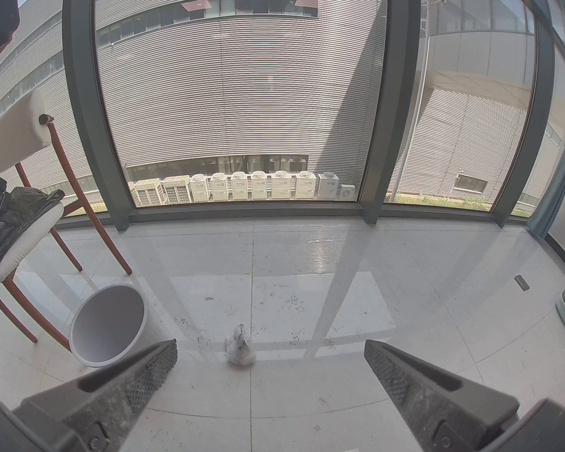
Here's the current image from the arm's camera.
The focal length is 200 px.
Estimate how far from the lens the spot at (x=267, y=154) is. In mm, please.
1032 mm
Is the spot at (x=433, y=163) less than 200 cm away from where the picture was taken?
yep
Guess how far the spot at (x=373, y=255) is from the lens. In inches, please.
35.9 in
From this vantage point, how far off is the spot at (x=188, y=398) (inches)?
15.5 in
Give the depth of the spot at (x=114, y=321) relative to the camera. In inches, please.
16.6 in
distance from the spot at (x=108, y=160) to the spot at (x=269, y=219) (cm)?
95.2 cm
